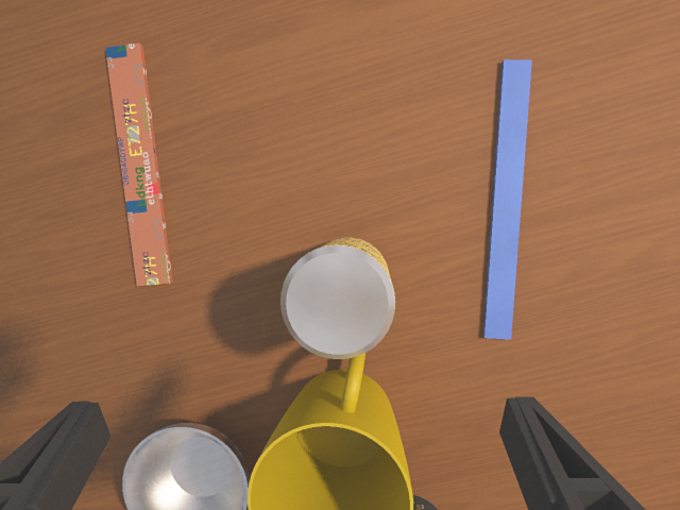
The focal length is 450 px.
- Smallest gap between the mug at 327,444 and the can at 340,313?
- 6 mm
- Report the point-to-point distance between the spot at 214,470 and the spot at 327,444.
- 103 mm
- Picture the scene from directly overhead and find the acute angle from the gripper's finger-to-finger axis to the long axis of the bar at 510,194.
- 87°
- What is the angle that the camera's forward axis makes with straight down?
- 6°
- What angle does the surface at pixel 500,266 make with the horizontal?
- 0°
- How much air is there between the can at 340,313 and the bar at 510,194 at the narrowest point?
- 79 mm
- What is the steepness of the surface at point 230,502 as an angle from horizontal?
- 44°
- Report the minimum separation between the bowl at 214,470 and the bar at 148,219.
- 115 mm
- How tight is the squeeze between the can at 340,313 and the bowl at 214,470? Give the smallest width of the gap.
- 126 mm
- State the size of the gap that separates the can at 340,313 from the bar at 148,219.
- 118 mm
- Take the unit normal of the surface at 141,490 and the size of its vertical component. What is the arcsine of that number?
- 28°
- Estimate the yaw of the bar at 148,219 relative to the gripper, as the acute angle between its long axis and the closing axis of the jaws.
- 85°
